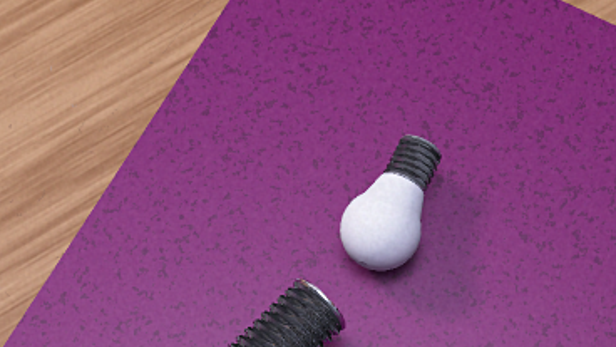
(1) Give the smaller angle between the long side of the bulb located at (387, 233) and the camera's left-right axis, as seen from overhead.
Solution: 64 deg
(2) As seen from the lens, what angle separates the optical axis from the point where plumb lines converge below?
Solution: 24 deg
